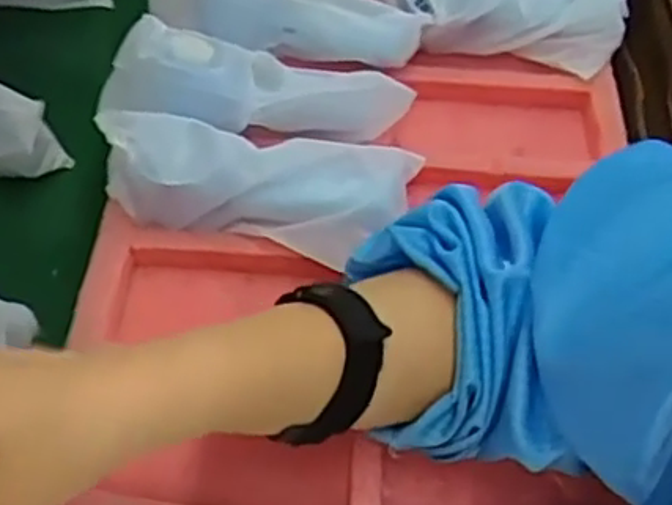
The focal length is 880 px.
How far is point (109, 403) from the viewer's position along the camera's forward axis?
13.76 inches

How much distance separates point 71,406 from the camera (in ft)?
1.138

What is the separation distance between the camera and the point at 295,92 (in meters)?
0.565

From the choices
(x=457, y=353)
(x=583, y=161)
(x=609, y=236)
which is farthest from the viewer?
(x=583, y=161)

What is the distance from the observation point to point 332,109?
22.29 inches

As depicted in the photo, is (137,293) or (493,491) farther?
(137,293)

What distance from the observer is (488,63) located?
2.095ft

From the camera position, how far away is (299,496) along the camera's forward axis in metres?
0.450

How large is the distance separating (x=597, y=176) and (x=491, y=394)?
0.362 feet

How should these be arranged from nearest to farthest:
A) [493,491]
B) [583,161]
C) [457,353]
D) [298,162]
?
[457,353], [493,491], [298,162], [583,161]

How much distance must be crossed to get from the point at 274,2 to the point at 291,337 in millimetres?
310

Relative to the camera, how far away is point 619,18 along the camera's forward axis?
644 millimetres

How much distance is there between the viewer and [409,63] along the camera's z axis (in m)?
0.624

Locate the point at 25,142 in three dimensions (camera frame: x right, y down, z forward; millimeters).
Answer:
(-199, -71, 568)

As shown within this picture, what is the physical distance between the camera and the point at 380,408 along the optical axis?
43.3 centimetres

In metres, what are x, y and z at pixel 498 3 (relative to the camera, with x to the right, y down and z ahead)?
(0.116, -0.178, 0.624)

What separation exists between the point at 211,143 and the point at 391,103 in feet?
0.390

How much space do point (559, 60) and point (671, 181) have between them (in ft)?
0.991

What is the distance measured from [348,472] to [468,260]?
0.419 feet

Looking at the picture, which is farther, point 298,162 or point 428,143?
point 428,143

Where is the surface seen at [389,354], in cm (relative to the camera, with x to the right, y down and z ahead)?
(2.6, 4.9, 42.5)

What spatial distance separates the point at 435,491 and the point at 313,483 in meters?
0.065
